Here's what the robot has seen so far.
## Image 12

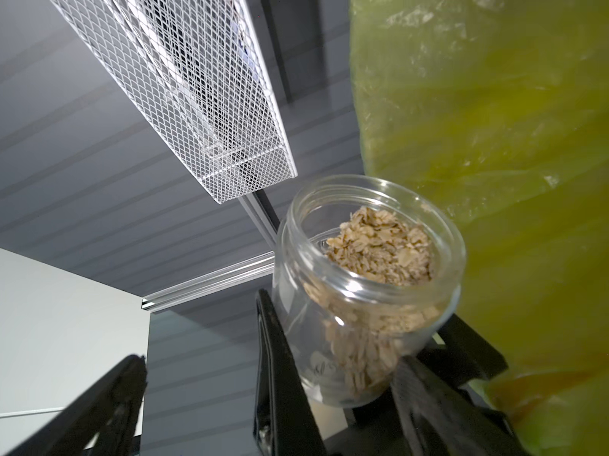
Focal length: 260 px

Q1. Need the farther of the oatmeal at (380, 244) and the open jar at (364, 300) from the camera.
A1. My answer is the oatmeal.

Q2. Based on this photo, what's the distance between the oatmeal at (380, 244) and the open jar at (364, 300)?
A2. approx 1.3 inches

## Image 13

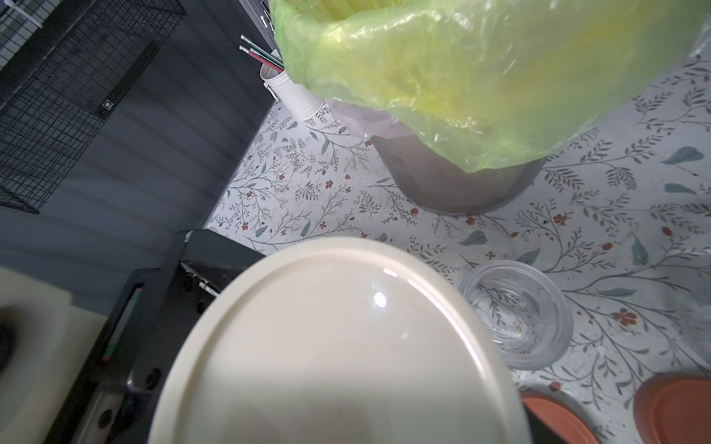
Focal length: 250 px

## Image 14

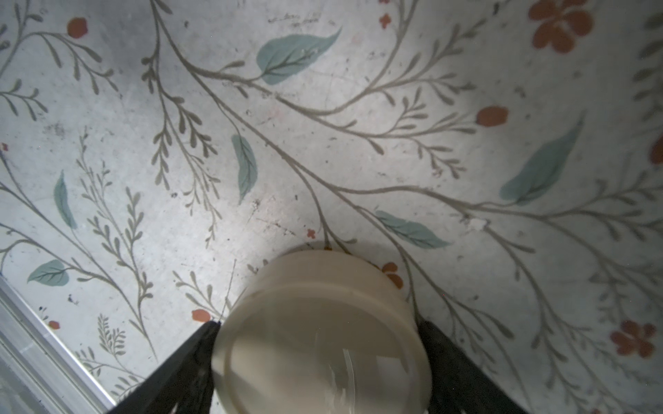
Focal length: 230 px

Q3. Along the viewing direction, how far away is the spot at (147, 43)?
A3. Somewhere near 3.8 inches.

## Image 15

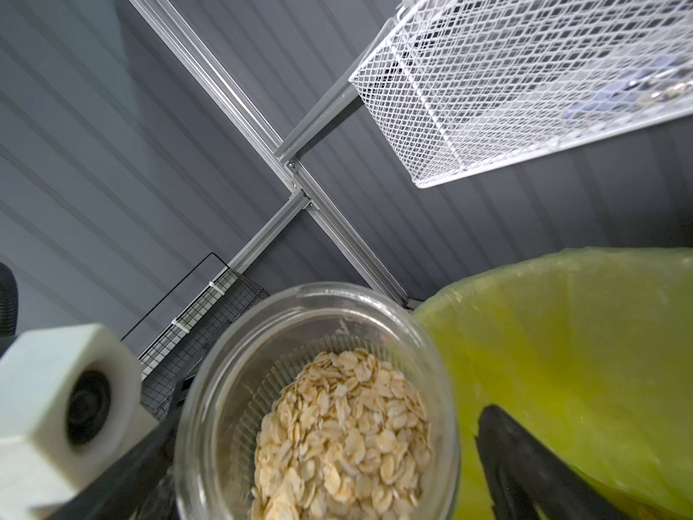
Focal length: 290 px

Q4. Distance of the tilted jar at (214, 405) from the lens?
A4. Estimated at 3.3 inches.

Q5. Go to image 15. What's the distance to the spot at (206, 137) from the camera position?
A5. Somewhere near 22.7 inches.

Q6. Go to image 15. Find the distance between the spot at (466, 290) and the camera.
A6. It's 8.8 inches away.

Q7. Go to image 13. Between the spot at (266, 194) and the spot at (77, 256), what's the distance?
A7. 14.8 inches or so.

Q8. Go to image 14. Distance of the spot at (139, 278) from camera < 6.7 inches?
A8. yes

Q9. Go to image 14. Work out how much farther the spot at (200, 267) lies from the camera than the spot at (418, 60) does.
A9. I'd say 1.3 inches.

